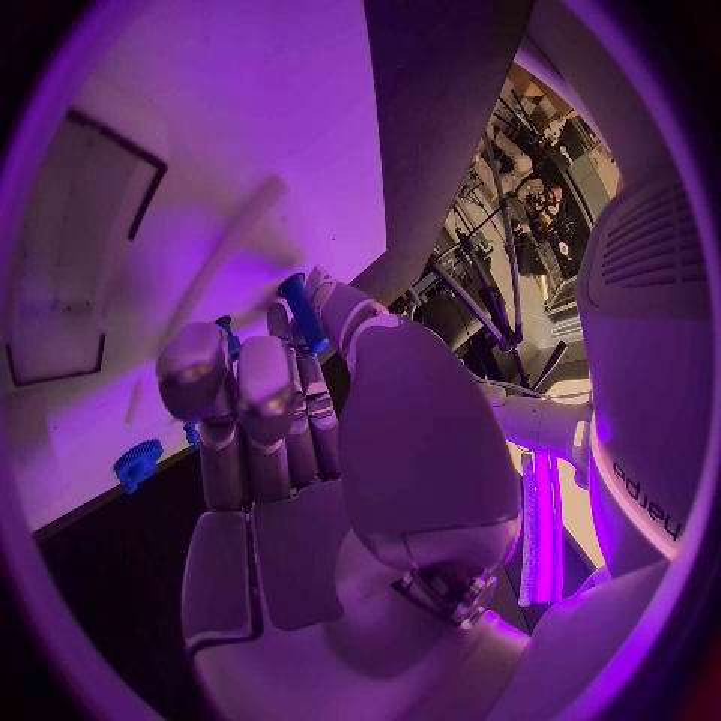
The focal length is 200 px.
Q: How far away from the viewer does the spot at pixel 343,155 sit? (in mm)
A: 78mm
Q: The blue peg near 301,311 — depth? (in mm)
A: 120mm
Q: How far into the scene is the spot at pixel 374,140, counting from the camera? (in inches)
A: 3.2in
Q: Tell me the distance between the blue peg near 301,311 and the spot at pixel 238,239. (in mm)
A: 53mm
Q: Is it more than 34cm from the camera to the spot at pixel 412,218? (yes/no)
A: No
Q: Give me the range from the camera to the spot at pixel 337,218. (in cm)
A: 11.7cm
